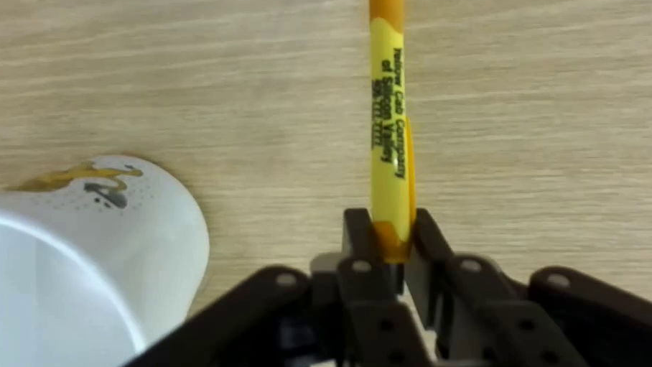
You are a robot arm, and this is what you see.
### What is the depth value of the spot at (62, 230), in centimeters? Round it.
14 cm.

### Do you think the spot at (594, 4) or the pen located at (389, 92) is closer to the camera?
The pen located at (389, 92).

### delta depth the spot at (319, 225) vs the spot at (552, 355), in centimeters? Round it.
13 cm.

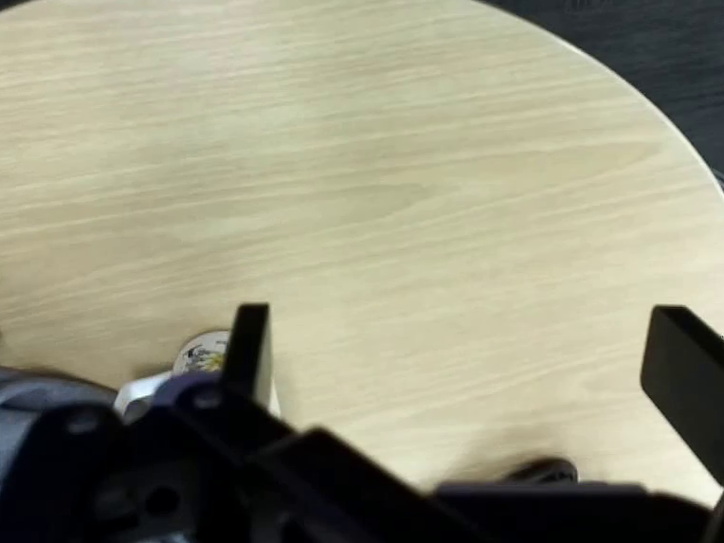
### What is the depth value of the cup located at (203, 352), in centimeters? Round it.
51 cm.

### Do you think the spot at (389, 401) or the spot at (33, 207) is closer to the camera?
The spot at (33, 207).

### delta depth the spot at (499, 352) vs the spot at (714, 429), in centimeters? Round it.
46 cm.

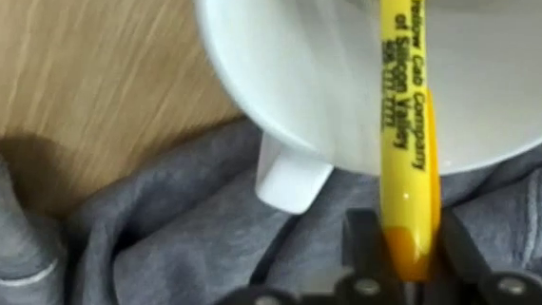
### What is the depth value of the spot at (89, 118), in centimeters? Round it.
27 cm.

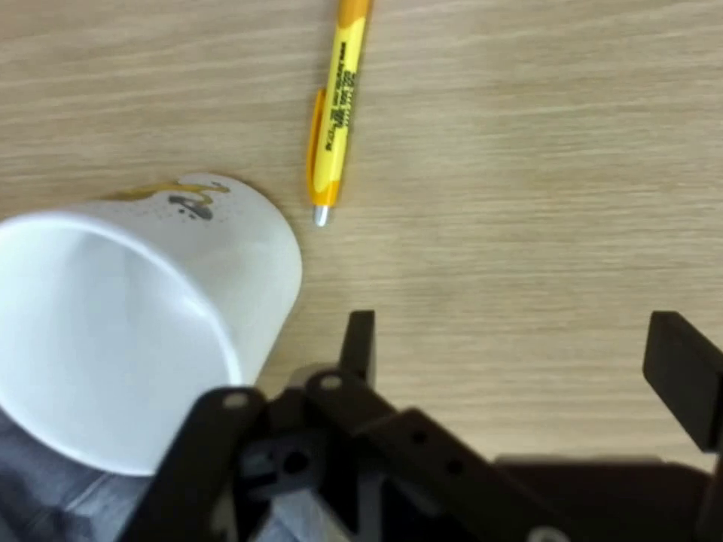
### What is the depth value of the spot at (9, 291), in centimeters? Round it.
18 cm.

